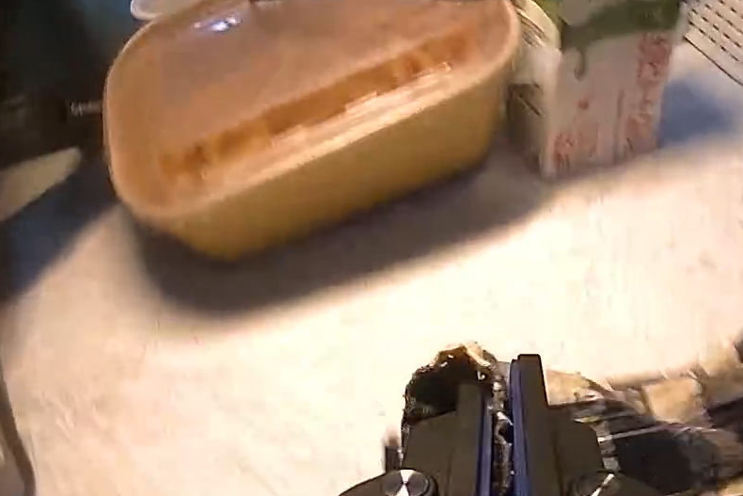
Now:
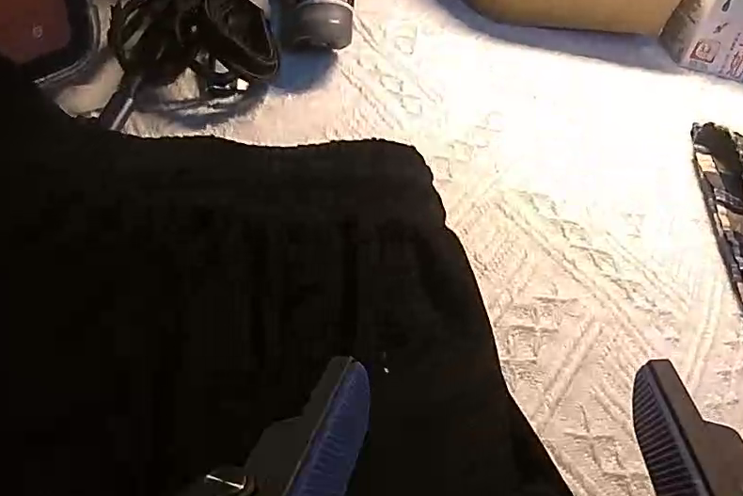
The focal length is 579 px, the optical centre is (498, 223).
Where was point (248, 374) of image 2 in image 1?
out of view
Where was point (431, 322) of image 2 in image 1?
out of view
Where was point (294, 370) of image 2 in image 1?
out of view
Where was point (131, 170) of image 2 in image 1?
out of view
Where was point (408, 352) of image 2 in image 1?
out of view
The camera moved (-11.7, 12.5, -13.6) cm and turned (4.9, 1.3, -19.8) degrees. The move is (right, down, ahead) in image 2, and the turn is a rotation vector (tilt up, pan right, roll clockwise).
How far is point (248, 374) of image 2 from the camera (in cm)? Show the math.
In image 1: out of view, so can't triangulate
Estimated depth ~ 13.1 cm
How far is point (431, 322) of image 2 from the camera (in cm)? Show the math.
In image 1: out of view, so can't triangulate
Estimated depth ~ 15.4 cm
